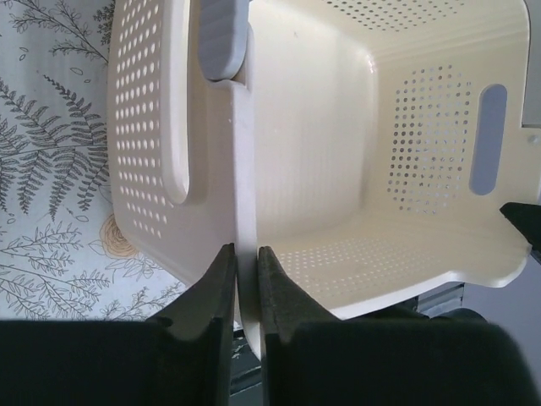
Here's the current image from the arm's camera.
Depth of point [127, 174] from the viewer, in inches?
9.2 in or so.
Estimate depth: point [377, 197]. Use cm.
45.9 cm, roughly.
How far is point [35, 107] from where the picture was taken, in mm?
About 244 mm.
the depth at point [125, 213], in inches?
I'd say 9.6 in.
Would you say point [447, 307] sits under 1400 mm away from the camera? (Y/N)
Y.
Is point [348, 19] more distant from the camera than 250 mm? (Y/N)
Y.
